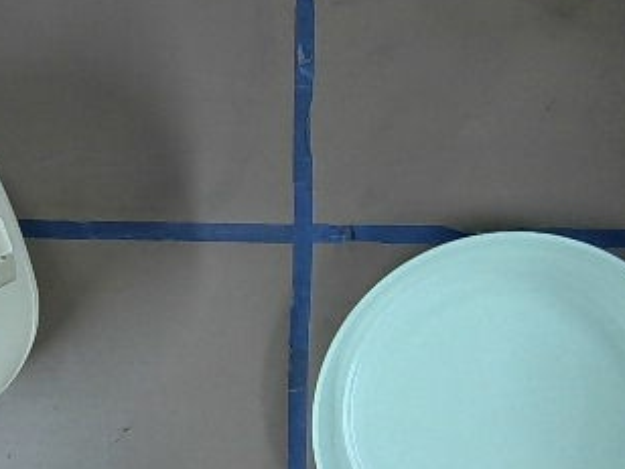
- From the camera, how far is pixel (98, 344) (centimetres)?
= 50.9
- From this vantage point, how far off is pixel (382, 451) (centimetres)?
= 50.9
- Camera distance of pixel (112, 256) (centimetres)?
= 50.4
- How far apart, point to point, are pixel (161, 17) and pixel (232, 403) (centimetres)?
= 21.2
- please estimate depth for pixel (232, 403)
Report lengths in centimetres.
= 51.5
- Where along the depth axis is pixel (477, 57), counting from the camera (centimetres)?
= 49.9
